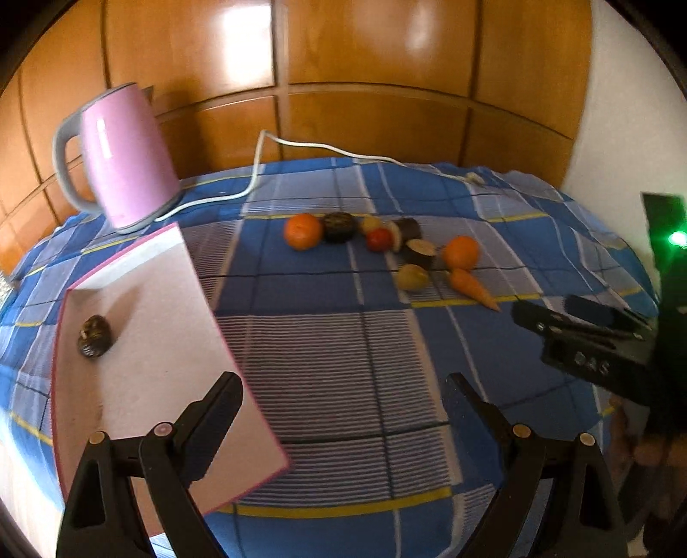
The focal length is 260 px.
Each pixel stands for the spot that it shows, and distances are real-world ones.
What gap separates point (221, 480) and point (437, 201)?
416 mm

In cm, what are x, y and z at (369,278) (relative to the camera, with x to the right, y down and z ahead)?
(2.6, -1.9, 24.8)

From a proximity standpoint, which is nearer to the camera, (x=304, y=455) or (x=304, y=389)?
(x=304, y=455)

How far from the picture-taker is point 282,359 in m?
0.18

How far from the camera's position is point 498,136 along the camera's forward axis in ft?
1.43

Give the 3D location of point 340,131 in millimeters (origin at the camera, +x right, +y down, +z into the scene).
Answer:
(-1, -322, 434)

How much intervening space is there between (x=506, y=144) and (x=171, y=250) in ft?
2.26

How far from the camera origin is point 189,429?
0.07 meters

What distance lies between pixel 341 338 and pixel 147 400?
0.534ft

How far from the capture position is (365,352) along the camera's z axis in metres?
0.19

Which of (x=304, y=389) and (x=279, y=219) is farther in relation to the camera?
(x=279, y=219)

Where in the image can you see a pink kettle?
[125,159]

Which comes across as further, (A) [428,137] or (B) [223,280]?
(A) [428,137]

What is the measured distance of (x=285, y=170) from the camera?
42.0 cm

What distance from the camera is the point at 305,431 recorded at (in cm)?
14.7

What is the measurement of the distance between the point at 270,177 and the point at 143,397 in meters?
0.38

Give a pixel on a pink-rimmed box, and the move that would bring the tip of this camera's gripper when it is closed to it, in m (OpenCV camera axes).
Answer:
[163,344], offset (-0.149, 0.003, 0.053)

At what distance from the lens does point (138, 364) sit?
0.17 meters

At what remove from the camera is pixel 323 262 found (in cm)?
26.1
